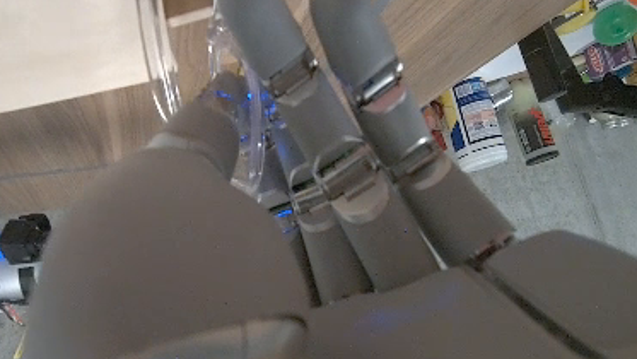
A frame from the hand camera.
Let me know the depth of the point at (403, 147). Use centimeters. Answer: ~11.2 cm.
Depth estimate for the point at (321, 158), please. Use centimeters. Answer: ~10.6 cm.
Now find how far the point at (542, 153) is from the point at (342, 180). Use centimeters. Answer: ~114.2 cm.
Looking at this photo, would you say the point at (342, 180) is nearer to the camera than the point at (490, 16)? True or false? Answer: True.
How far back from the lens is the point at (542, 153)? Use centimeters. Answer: ~109.5 cm.
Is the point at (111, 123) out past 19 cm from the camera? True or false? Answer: True.
